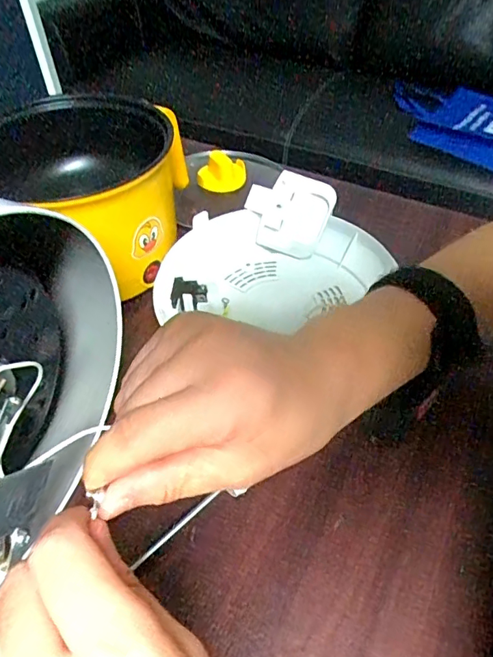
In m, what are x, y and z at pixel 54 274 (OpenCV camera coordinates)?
(-0.128, -0.036, 0.331)

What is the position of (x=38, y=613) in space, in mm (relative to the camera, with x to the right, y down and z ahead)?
(-60, 83, 144)

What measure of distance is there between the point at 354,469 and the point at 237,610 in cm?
10.9

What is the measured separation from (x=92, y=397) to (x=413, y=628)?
0.246 metres

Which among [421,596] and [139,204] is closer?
[421,596]

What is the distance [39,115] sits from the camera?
46.3cm

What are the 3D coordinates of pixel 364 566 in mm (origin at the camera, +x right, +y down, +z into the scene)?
(72, 145, 304)

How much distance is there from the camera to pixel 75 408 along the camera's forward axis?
0.346 m

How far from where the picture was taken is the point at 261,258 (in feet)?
1.581

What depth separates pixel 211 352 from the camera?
190 millimetres

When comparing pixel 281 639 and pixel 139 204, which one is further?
pixel 139 204

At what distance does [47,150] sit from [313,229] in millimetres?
266

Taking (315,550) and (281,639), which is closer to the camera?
(281,639)

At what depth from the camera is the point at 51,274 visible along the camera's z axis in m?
0.330

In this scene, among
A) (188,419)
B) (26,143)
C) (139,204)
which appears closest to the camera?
(188,419)

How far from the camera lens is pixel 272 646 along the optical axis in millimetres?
280

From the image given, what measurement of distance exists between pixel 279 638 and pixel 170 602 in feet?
0.214

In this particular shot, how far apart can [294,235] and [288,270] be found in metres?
0.037

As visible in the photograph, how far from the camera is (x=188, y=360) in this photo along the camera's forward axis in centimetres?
18.9

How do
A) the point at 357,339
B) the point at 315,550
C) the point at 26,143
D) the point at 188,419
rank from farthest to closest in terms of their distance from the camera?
1. the point at 26,143
2. the point at 315,550
3. the point at 357,339
4. the point at 188,419

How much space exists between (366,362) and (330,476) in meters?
0.113

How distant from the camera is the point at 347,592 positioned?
0.297 meters

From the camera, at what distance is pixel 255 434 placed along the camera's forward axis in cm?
18.5
